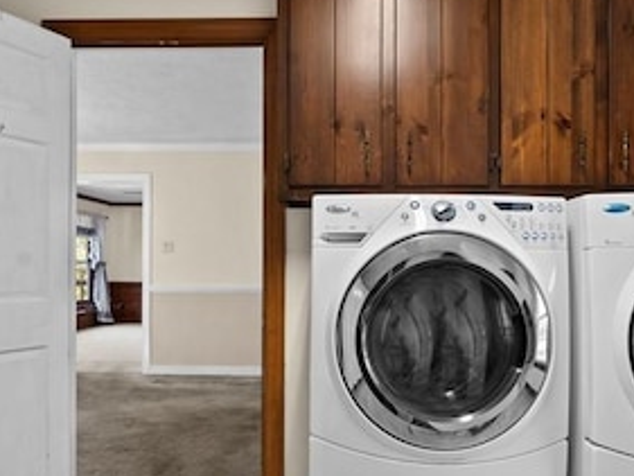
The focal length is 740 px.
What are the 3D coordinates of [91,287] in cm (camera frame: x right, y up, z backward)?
(-399, -90, -1330)

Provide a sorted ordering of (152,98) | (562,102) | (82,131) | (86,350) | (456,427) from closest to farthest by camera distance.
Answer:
(456,427), (562,102), (152,98), (82,131), (86,350)

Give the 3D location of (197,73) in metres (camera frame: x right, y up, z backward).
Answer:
(-0.79, 1.09, -5.02)

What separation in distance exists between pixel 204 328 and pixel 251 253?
894 millimetres

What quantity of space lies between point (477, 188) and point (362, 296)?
82 centimetres

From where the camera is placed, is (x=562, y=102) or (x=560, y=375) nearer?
(x=560, y=375)

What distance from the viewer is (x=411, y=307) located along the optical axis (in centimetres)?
189

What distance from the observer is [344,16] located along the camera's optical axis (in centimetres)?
249

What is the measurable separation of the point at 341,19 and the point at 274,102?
563mm

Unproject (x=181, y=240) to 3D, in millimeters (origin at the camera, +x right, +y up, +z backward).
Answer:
(-1362, -31, -7573)

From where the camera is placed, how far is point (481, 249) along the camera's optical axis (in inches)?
72.0

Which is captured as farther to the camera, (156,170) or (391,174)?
(156,170)

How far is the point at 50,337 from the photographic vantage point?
2.82m

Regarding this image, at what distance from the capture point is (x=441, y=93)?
8.11 ft

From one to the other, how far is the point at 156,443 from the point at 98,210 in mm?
9451

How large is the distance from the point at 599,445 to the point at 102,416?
13.6 feet

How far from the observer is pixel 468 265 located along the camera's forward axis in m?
1.82

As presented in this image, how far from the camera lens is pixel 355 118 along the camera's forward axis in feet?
8.15

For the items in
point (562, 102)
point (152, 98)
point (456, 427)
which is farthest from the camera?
point (152, 98)

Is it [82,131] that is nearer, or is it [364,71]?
[364,71]

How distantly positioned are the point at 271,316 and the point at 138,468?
1.54 meters

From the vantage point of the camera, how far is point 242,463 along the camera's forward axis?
396cm

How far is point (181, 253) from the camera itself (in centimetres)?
755
